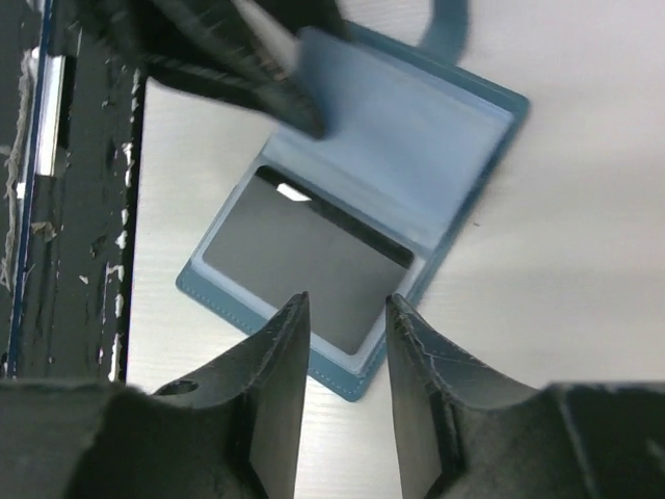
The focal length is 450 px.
Operator: Give me the depth of the spot at (189, 282). Use a full sentence.
Robot: Relative to the camera, the spot at (189, 282) sits at a depth of 21.5 cm.
Operator: Give me the depth of the spot at (436, 59). Use a full sentence.
Robot: Relative to the camera, the spot at (436, 59) sits at a depth of 20.8 cm.
Operator: Give me the depth of the spot at (85, 474). Use a full sentence.
Robot: Relative to the camera, the spot at (85, 474) sits at a depth of 3.1 cm.
Operator: Give me the depth of the spot at (372, 378). Use a full sentence.
Robot: Relative to the camera, the spot at (372, 378) sits at a depth of 20.2 cm.
Operator: Give me the depth of the spot at (593, 315). Use a full sentence.
Robot: Relative to the camera, the spot at (593, 315) sits at a depth of 18.6 cm.
Operator: Give me the depth of the spot at (23, 217). Use a full sentence.
Robot: Relative to the camera, the spot at (23, 217) sits at a depth of 25.0 cm.
Operator: how far apart the spot at (189, 282) and the spot at (593, 315)
Use a full sentence.
Robot: The distance from the spot at (189, 282) to the spot at (593, 315) is 18.1 cm.
